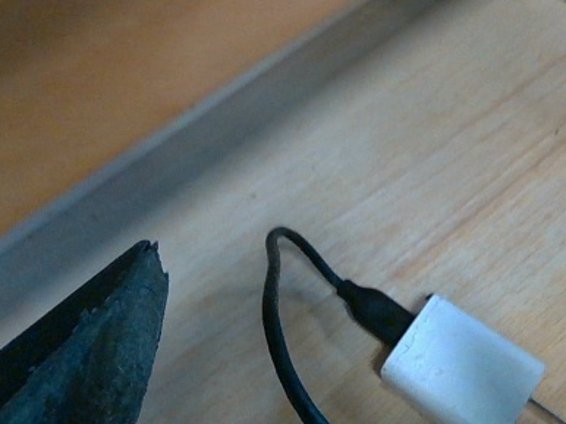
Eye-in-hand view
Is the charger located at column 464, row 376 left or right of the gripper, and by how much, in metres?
Right by 0.039 m
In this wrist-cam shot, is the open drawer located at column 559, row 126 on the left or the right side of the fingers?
Right
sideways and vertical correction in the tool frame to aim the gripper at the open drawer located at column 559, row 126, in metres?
Right by 0.112 m; down by 0.083 m
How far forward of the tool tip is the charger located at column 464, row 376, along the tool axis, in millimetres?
73 mm
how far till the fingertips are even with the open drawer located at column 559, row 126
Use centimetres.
20.6 cm
